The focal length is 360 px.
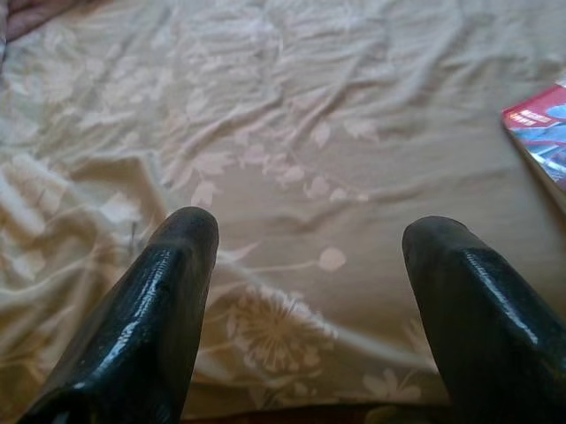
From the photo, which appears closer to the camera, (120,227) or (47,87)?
(120,227)

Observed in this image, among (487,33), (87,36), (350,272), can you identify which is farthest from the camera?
(87,36)

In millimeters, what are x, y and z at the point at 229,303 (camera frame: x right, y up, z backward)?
(-43, -73, -285)

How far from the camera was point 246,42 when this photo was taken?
0.468 metres

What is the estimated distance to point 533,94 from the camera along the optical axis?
367 millimetres

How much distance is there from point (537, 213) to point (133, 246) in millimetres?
348

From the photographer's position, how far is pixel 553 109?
1.137 ft

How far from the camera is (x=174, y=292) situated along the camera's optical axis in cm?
6.5

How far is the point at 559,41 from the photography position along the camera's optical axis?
0.407 m

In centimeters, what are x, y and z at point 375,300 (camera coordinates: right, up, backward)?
(7.3, -7.1, -28.1)

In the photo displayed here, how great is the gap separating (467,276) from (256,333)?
23.5 centimetres

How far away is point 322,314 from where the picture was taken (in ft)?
0.922

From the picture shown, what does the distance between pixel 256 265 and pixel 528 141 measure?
280 mm

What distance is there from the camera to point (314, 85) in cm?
40.9

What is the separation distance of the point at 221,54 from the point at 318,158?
0.219 meters

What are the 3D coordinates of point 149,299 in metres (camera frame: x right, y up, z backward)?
(-0.022, -0.015, -0.060)

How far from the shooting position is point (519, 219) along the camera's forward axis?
0.295 meters

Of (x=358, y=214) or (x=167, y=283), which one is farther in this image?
(x=358, y=214)

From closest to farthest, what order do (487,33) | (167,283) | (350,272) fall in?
(167,283)
(350,272)
(487,33)

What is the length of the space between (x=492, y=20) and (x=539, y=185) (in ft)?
0.854

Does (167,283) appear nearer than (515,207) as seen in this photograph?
Yes

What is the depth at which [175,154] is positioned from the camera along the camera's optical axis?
1.212ft

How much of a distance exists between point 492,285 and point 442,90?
377 millimetres
